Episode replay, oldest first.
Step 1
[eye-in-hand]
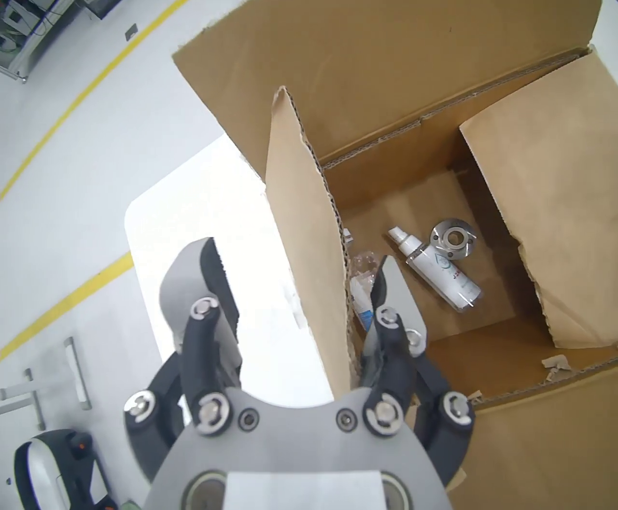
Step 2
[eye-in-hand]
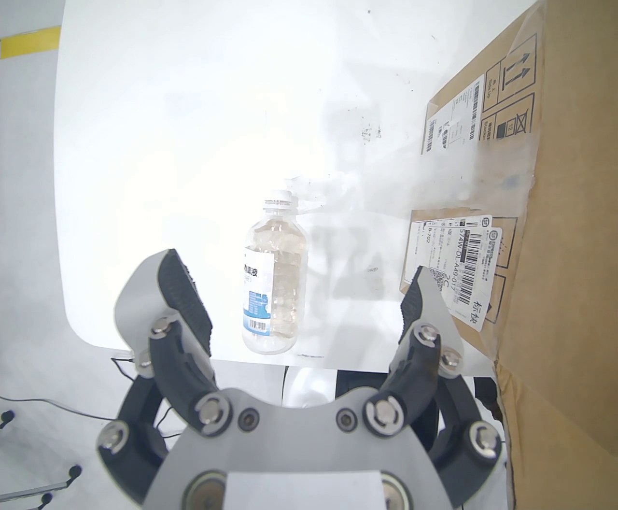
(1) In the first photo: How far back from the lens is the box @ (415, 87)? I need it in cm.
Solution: Roughly 17.3 cm
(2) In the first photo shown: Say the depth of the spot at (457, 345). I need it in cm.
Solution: Roughly 26.8 cm
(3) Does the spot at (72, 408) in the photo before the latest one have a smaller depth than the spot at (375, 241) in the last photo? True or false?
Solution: False
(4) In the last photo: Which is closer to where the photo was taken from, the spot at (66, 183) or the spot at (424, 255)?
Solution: The spot at (424, 255)
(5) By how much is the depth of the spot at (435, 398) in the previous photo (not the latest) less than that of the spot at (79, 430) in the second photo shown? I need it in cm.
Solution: 97.8 cm
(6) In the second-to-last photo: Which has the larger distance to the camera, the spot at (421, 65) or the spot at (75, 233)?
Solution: The spot at (75, 233)
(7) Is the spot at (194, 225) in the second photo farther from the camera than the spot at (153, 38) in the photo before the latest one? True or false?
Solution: False
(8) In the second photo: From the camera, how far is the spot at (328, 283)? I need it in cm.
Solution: Roughly 30.5 cm
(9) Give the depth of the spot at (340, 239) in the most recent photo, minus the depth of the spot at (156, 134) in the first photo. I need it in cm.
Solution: -103.0 cm
